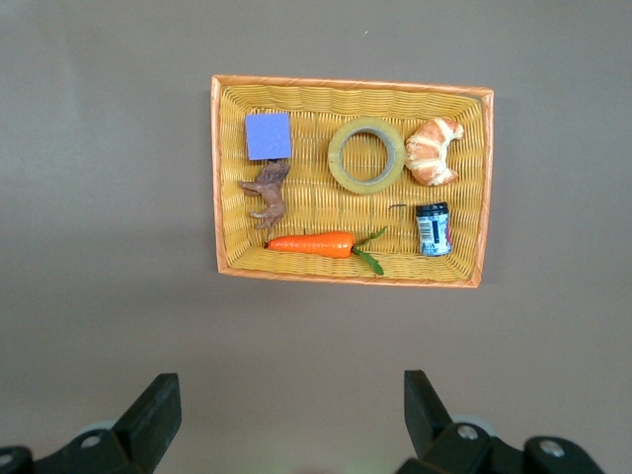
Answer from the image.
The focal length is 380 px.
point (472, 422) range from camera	0.66 m
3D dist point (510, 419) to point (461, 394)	0.10 m
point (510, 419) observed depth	0.66 m
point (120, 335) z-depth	0.65 m
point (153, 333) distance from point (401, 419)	0.45 m
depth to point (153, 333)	0.64 m
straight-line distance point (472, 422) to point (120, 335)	0.62 m
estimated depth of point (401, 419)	0.66 m
